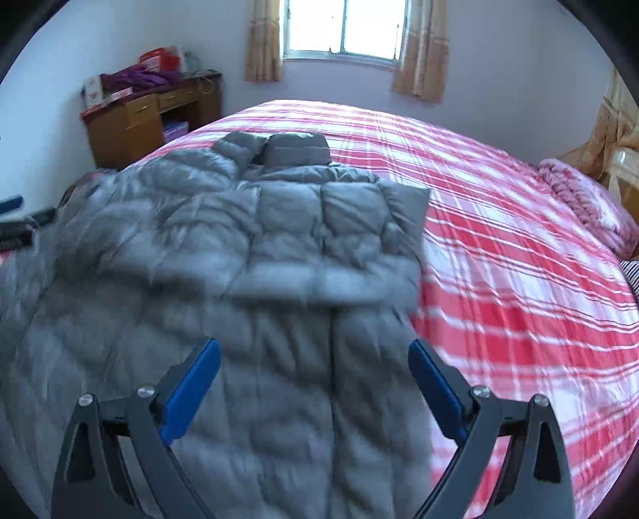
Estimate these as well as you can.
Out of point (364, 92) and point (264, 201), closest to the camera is point (264, 201).
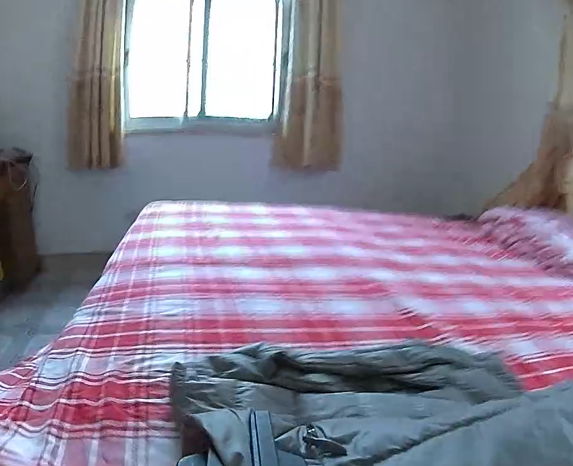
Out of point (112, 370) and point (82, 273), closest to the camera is point (112, 370).
